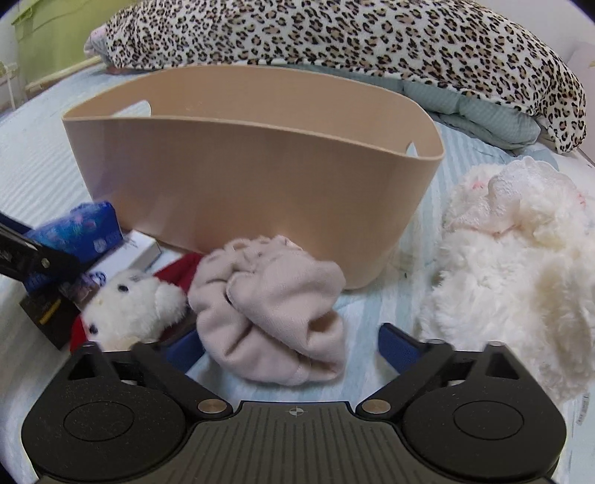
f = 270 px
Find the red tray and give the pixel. red tray not visible
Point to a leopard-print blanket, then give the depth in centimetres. (334, 37), 44.3 cm
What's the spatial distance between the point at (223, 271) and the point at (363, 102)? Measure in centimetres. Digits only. 23.7
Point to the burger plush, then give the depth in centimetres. not in frame
